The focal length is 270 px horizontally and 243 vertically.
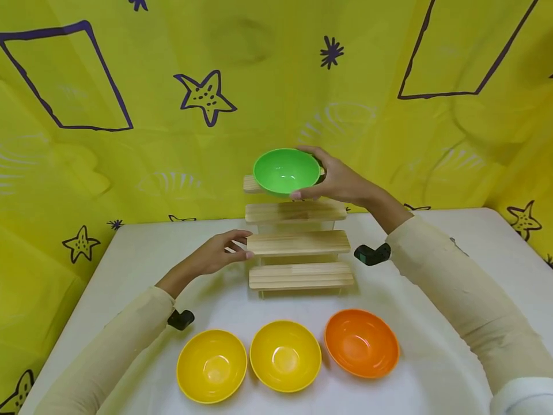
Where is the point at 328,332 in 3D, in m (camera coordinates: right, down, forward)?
(0.088, 0.237, 0.475)

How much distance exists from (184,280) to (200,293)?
0.448 ft

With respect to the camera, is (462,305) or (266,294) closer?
(462,305)

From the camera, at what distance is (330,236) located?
1.842ft

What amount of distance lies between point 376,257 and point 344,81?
0.321 meters

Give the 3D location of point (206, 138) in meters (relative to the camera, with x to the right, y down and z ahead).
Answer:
(-0.135, -0.148, 0.516)

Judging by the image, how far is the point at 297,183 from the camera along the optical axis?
0.490 meters

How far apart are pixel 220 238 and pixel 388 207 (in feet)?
0.953

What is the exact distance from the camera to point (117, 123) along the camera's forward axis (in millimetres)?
470

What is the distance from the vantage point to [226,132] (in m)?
0.513

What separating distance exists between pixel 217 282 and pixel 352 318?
28.6 cm

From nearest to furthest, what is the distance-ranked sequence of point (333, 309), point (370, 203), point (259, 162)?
point (370, 203), point (259, 162), point (333, 309)

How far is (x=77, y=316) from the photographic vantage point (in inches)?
20.96

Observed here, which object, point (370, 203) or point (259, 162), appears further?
point (259, 162)

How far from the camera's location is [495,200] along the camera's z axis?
0.708 m

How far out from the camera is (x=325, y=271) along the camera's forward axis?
536mm

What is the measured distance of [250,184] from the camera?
551 mm

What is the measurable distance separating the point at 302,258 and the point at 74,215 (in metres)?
0.557

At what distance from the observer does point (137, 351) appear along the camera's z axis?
374 mm

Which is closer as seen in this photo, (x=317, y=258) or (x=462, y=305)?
(x=462, y=305)

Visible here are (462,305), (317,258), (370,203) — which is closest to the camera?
(462,305)

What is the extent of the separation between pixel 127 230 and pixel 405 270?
66.3cm

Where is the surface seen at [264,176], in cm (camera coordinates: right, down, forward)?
(-2.1, -6.2, 48.7)
